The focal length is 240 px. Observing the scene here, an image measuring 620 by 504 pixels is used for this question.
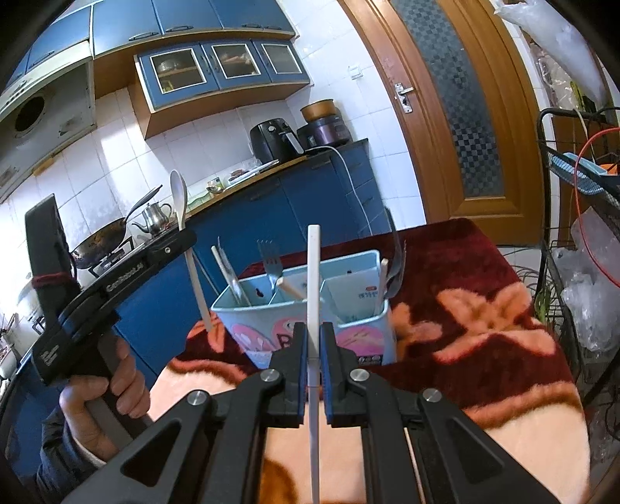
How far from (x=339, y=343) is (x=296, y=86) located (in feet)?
5.515

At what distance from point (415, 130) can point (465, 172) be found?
0.361 m

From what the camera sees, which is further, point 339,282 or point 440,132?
point 440,132

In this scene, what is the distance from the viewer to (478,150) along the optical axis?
0.912 m

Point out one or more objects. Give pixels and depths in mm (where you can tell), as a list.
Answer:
- light blue utensil box (269, 318): 227 mm
- fork (269, 260): 266 mm
- white stick (313, 271): 128 mm
- black wire rack (560, 299)

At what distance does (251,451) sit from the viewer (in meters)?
0.047

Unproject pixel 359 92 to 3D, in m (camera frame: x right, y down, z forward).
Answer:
(0.306, -1.106, 1.168)

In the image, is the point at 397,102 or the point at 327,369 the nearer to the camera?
the point at 327,369

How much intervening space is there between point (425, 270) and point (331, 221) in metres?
0.913

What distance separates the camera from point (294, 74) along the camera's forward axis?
46.26 inches

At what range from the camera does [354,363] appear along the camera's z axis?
0.090 m

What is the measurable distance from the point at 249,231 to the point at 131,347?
61.9 cm

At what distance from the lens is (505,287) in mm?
228

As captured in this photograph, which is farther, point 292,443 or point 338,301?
point 338,301

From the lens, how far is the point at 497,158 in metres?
0.868

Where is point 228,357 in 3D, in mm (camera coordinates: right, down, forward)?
(-136, 144, 355)

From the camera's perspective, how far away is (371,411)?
6.1cm

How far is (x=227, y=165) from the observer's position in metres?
1.281
